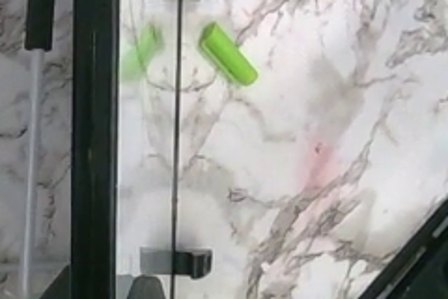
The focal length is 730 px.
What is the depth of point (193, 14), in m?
0.408
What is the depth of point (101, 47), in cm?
9.1
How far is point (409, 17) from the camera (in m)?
0.493
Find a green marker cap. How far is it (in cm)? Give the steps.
Pixel: (228, 53)
Opposite edges: (203, 29), (252, 83)
Size in the image = √((252 - 203)² + (83 - 29)²) = 73 px
True size ≈ 4.3 cm
Distance = focal length × true size / size in the image = 730 × 4.3 / 73 = 43.0 cm
